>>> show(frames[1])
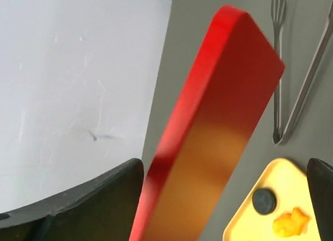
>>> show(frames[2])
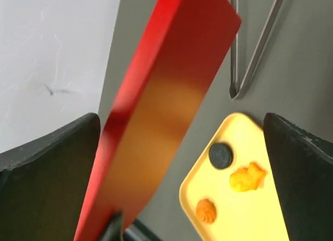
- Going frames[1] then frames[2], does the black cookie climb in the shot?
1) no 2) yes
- 2)
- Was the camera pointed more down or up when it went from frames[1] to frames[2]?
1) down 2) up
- 1)
